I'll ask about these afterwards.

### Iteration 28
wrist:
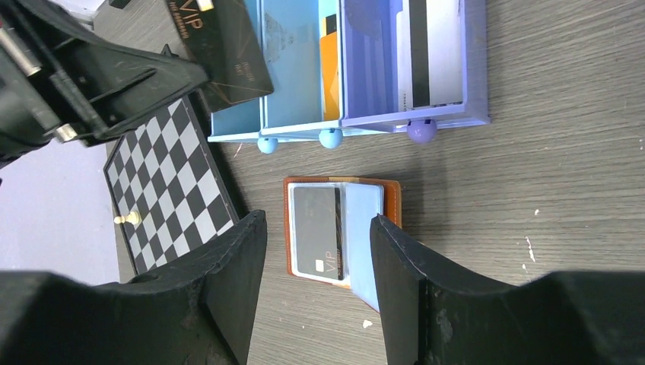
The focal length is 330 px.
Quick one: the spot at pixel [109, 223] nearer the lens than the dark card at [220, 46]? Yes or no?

no

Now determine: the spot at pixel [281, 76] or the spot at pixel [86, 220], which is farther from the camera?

The spot at pixel [86, 220] sits farther back.


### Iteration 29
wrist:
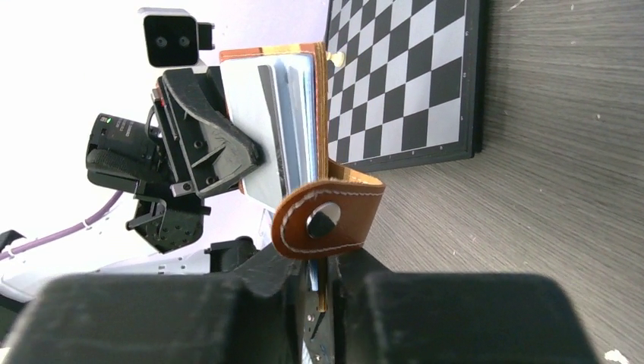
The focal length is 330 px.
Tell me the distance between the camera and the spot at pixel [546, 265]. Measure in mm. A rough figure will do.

205 mm.

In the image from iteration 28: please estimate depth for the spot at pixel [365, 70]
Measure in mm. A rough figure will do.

Close to 227 mm.


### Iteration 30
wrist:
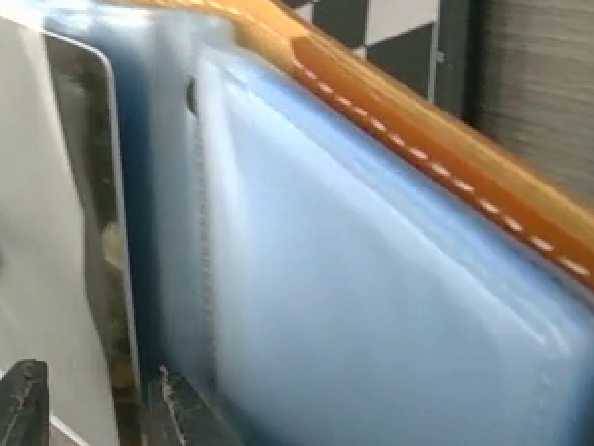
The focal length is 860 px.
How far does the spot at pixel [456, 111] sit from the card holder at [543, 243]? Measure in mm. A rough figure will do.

I'd say 258 mm.

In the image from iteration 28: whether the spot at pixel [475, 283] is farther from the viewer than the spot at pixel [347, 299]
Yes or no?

no

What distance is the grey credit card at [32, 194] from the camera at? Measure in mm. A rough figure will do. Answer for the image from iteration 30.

Somewhere near 142 mm.

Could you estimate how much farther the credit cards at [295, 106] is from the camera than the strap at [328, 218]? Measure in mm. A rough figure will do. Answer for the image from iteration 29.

Around 70 mm deeper.

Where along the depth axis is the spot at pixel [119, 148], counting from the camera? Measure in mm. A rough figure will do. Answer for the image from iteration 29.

The spot at pixel [119, 148] sits about 300 mm away.

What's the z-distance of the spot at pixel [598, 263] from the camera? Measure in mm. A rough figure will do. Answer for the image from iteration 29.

The depth is 180 mm.

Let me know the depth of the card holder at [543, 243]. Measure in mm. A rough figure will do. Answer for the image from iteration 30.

94 mm from the camera.

